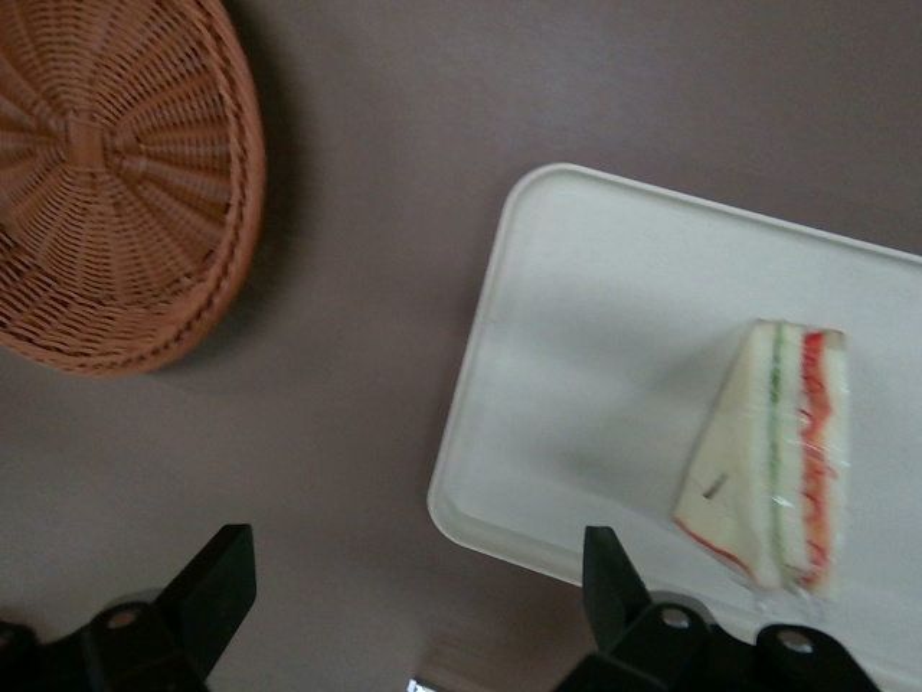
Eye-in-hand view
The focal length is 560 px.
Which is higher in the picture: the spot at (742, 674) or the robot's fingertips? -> The robot's fingertips are higher in the picture.
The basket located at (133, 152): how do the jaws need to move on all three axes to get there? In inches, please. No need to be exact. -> 8 in left, 6 in up and 9 in forward in the gripper frame.
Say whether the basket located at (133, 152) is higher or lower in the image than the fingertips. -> In the image, the basket located at (133, 152) appears higher than the fingertips.
